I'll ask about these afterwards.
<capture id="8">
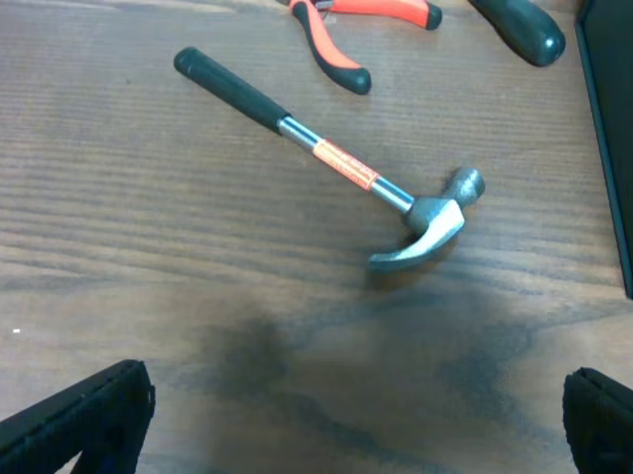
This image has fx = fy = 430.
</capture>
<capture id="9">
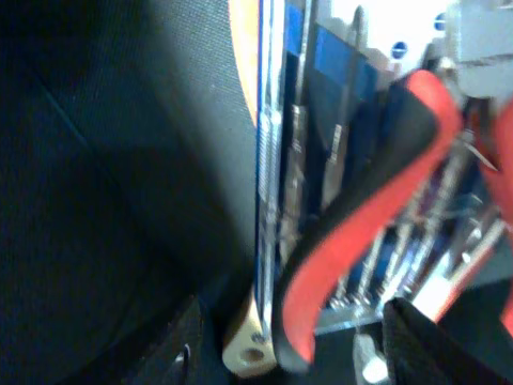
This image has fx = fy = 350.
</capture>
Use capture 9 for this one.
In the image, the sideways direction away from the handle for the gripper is left.
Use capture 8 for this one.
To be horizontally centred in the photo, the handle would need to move right.
